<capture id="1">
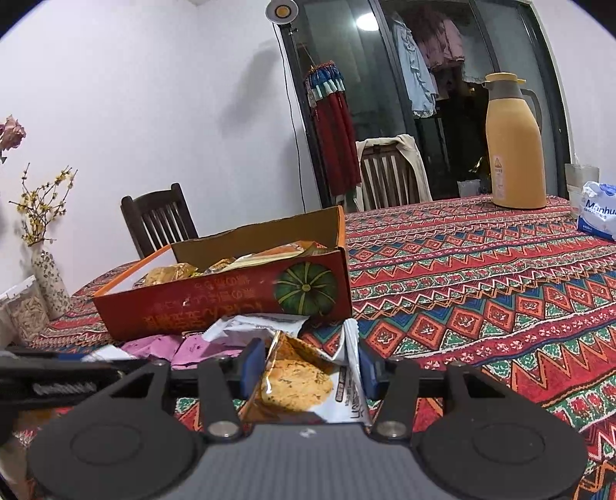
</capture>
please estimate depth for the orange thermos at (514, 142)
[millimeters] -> 432
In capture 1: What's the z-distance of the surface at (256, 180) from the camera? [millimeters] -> 1924
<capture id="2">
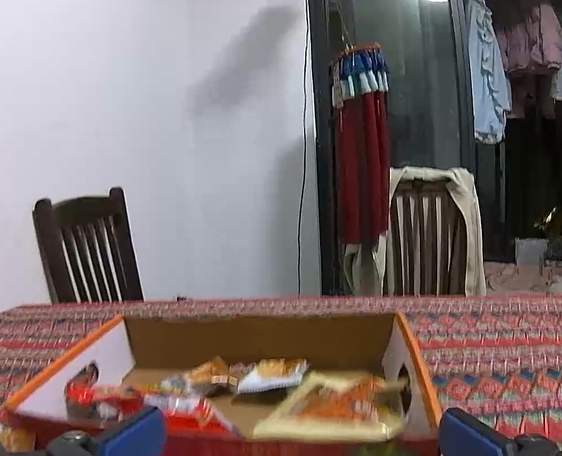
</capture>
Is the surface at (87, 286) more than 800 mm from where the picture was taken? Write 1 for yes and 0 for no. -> 1
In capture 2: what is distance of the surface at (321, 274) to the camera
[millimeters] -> 2034
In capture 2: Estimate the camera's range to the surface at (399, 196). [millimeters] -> 1627
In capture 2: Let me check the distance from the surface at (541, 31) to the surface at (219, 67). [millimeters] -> 2035
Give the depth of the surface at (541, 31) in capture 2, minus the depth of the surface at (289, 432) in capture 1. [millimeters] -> 2092
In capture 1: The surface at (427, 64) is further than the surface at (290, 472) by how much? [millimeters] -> 2065
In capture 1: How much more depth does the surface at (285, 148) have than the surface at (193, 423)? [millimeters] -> 1674
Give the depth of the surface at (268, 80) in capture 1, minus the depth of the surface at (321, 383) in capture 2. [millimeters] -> 1299
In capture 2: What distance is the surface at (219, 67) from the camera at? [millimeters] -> 1953
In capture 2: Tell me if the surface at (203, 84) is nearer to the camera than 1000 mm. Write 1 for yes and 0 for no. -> 0
